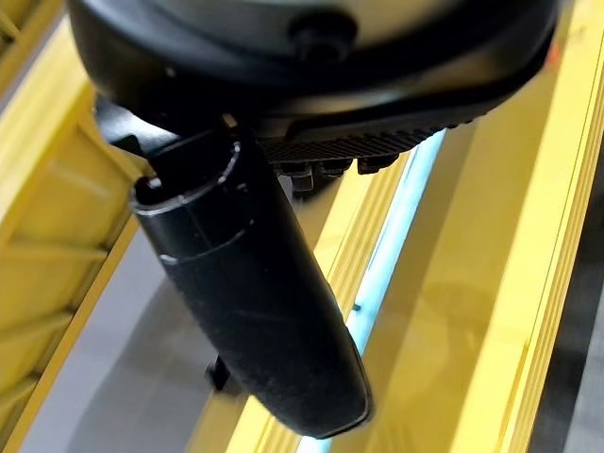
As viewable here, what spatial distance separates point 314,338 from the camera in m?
0.080

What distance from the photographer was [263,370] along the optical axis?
0.259 feet

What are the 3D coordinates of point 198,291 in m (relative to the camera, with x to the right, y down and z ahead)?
(-0.023, 0.013, 0.064)

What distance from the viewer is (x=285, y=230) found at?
0.226 ft

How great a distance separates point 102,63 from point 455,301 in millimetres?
684

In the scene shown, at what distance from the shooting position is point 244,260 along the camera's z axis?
0.208 ft

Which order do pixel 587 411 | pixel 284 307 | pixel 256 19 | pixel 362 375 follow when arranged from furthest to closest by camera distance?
pixel 587 411
pixel 362 375
pixel 284 307
pixel 256 19

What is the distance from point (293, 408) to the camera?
0.293ft

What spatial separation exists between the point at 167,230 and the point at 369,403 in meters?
0.095

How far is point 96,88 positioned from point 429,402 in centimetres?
67.8

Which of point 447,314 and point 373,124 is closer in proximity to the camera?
point 373,124

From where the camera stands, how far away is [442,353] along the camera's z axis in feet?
1.892

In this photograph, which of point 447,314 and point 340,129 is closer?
point 340,129

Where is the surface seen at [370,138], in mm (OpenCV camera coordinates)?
(15, -22, 63)

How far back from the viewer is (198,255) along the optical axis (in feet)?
0.199

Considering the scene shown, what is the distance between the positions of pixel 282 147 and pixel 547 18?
0.171ft

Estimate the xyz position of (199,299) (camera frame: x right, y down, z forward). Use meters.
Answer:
(-0.024, 0.015, 0.066)

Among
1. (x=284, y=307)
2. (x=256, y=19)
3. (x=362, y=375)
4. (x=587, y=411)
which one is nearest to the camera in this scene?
(x=256, y=19)

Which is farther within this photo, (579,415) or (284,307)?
(579,415)

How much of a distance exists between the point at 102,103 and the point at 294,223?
0.048 m

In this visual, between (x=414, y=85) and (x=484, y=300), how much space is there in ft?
2.062

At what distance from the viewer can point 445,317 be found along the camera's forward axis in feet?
1.987

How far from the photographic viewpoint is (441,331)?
1.962ft
